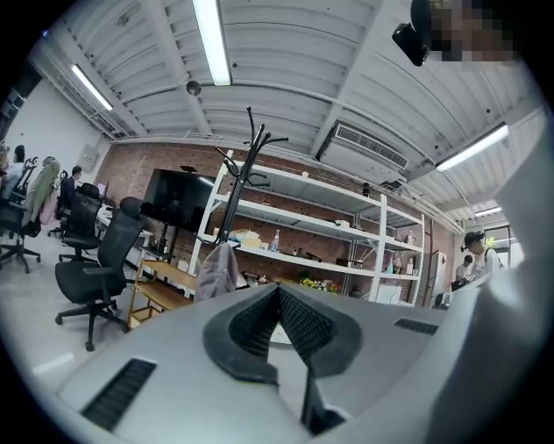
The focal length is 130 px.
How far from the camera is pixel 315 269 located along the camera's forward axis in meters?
1.78

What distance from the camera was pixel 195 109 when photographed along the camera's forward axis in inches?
56.34

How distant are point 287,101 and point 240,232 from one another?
1.77 metres

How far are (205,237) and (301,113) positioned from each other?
1964 mm

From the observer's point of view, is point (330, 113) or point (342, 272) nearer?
point (330, 113)

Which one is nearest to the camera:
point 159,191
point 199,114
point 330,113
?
point 330,113

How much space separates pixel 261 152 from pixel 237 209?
1107 mm

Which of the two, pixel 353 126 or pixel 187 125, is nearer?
pixel 353 126

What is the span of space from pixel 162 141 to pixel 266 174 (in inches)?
99.35

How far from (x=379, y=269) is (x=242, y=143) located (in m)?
2.58

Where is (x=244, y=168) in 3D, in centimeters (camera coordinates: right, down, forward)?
(-15.5, -25.5, 58.8)

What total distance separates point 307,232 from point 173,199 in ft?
6.15

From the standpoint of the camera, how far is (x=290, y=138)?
1.99 m

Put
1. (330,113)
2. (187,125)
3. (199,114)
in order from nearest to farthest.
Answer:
(330,113) → (199,114) → (187,125)

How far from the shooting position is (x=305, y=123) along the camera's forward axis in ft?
5.40

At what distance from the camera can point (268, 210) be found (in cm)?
125.9

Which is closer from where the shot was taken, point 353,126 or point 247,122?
point 353,126

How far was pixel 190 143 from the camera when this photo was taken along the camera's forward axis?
1.98 m

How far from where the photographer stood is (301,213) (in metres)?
1.92

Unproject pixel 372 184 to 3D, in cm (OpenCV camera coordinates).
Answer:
(168.5, -65.0, 198.5)

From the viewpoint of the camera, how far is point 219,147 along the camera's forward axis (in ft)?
6.66

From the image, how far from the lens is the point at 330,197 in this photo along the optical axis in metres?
1.61

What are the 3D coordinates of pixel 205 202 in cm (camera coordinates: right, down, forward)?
(-84.1, -23.2, 143.7)
